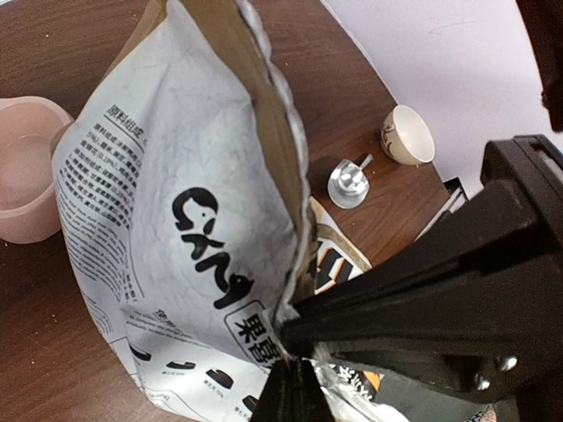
Q: How far into the scene is the spot at (67, 293), counting from the camera in centimeters? Answer in a sentence.
A: That's 24.1 centimetres.
Q: Tell me the distance between the spot at (339, 145) and the spot at (258, 345). I need it in centimeters. Tell me briefly.
A: About 41.8 centimetres.
Q: Please compute the straight-line distance between the spot at (303, 349) and the spot at (67, 293). I need it in centimeters. Tell me briefly.
A: About 28.1 centimetres apart.
Q: Between the spot at (44, 330) and the spot at (233, 180), how far is it in centimeters? Answer in a sentence.
A: I get 29.1 centimetres.
